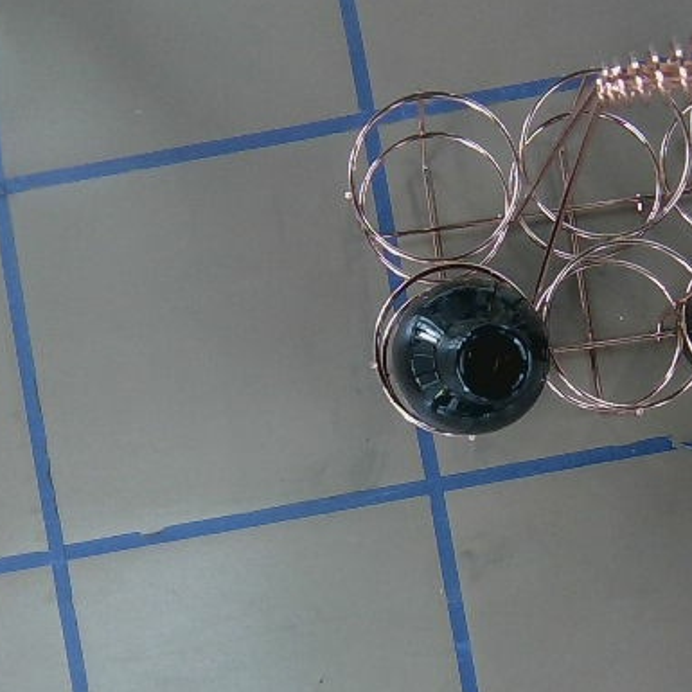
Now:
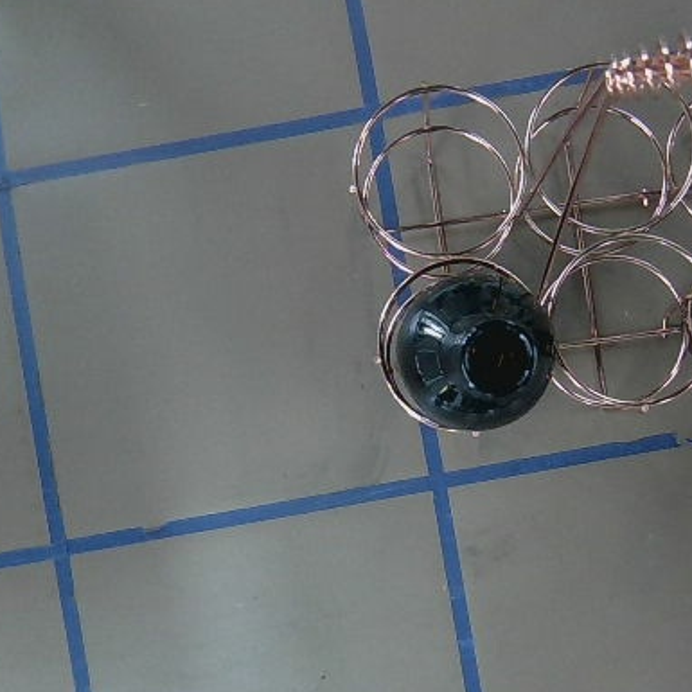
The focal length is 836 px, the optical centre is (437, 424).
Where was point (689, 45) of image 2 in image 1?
[678, 53]
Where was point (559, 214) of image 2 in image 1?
[553, 219]
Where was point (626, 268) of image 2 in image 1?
[620, 272]
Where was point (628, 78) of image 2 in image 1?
[618, 85]
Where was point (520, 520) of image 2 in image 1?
[516, 523]
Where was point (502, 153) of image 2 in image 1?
[496, 158]
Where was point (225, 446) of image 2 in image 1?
[223, 451]
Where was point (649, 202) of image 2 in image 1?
[643, 206]
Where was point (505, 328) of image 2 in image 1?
[499, 332]
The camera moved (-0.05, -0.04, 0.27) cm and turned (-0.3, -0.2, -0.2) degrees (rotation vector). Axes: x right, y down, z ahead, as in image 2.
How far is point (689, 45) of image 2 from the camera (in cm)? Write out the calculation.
In image 1: (678, 53)
Lens distortion: small
With the camera's turn undone = (678, 53) rotated by (0.3, 0.2, 0.2) degrees = (683, 48)
Shift in x = 683 − 689 = -6 px, too small to triangulate
Depth by eye ≈ 21.0 cm
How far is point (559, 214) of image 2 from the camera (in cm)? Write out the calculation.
In image 1: (553, 219)
Lens distortion: small
With the camera's turn undone = (553, 219) rotated by (0.3, 0.2, 0.2) degrees = (557, 215)
Shift in x = 557 − 559 = -2 px, too small to triangulate
Depth by eye ≈ 52.7 cm
